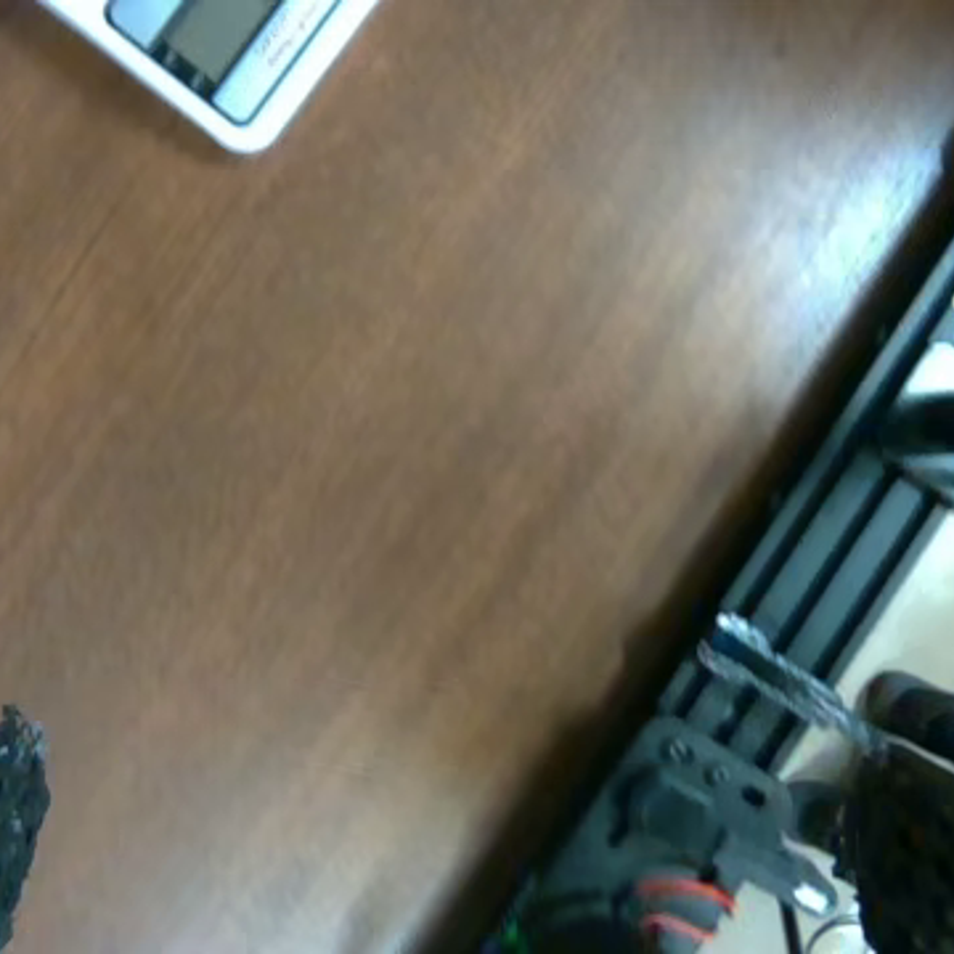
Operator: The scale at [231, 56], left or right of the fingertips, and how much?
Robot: left 7.6 cm
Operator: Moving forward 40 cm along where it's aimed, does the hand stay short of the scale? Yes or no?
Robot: no
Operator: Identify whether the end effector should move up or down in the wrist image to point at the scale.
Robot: up
